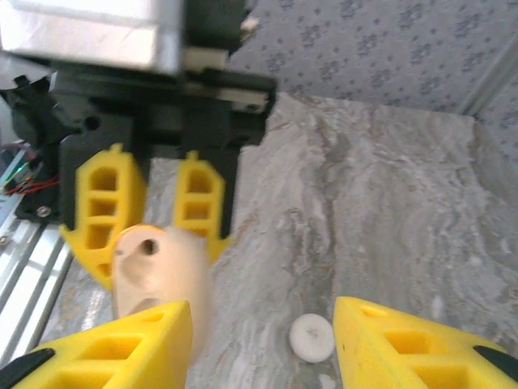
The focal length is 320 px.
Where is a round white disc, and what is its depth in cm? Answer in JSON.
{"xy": [312, 336], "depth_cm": 33.2}
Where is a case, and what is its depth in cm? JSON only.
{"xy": [150, 271], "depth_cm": 11.8}
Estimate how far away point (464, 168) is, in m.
0.572
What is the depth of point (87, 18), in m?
0.084
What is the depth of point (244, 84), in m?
0.133
